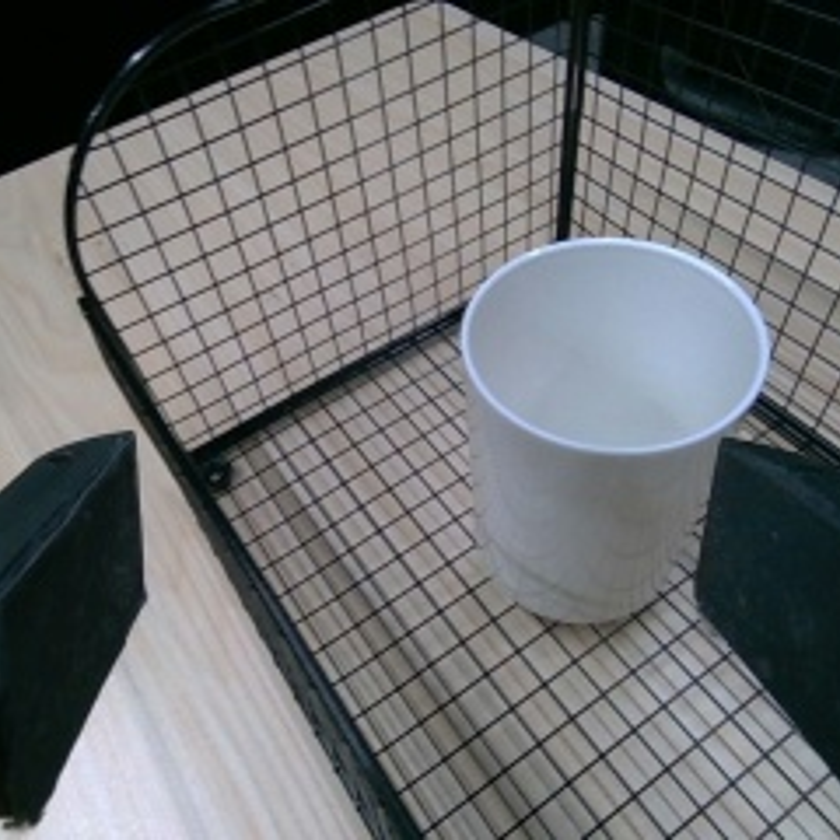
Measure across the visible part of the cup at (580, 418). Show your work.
Physical span ≈ 10.9 cm
Opposite edges: (503, 583), (662, 247)
Apparent span = sqrt((662 - 503)^2 + (583 - 247)^2) = 372 px
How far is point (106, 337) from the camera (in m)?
0.257
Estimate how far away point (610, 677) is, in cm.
24.3
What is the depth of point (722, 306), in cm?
19.5
